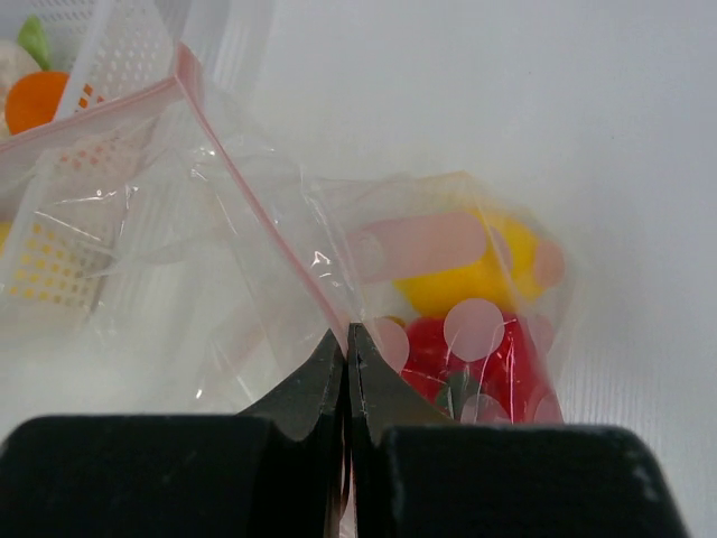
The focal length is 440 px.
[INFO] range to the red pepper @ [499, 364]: 24 cm.
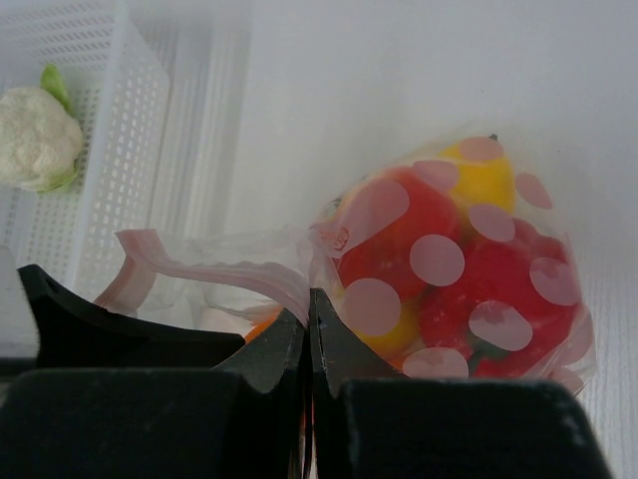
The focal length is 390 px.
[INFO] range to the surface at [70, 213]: 45 cm.
